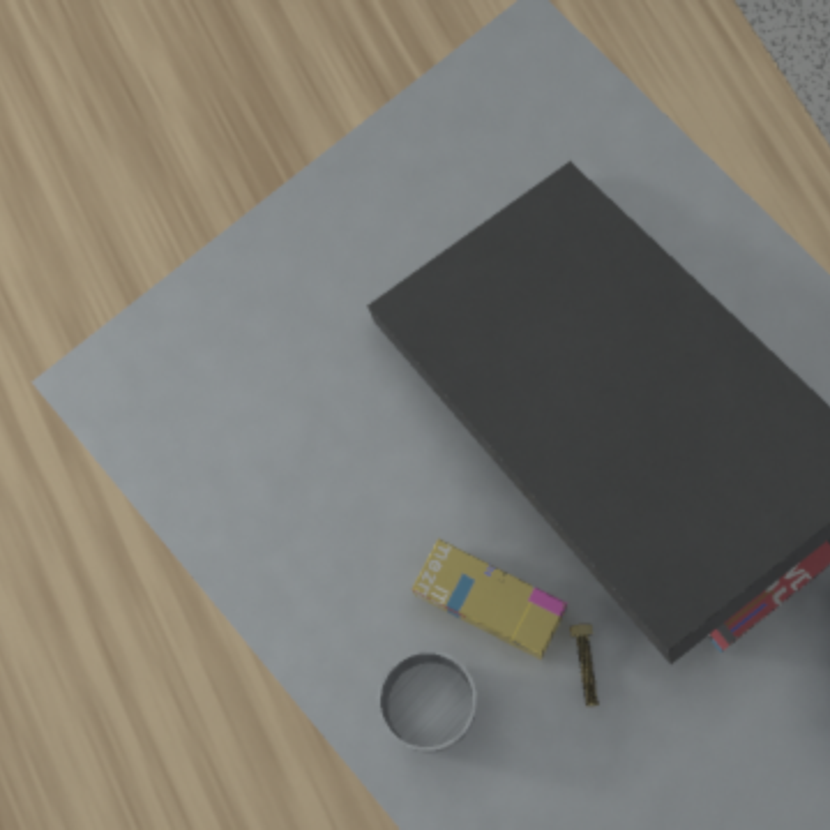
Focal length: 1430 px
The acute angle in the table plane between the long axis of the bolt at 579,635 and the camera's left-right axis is 84°.
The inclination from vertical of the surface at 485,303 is 75°.
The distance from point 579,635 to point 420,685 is 6.8 cm.
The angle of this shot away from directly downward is 17°.
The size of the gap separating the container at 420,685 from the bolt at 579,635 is 4.3 cm.
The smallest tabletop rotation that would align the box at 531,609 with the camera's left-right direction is 28°.
